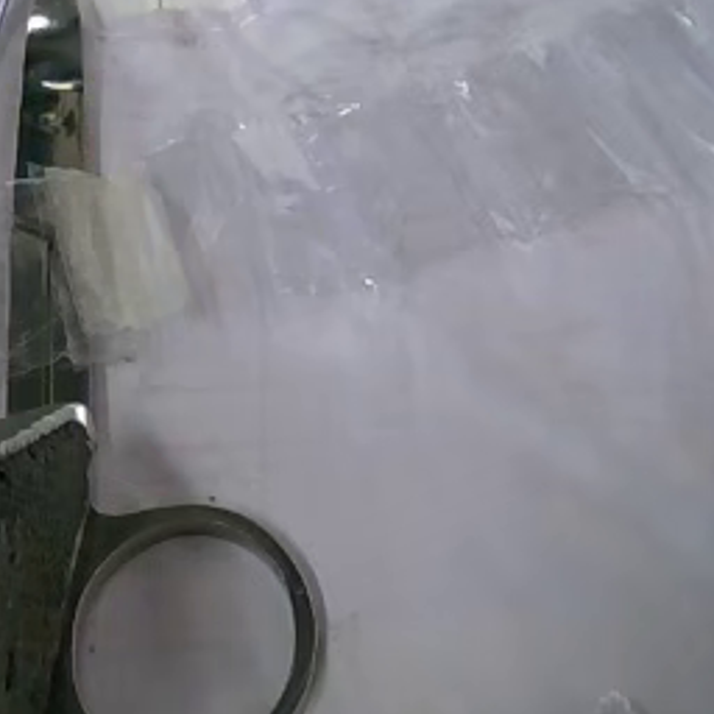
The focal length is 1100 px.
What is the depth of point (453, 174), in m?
0.126
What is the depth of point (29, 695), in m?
0.086
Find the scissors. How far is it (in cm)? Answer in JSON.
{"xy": [48, 135], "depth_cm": 13.4}
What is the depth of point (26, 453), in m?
0.087
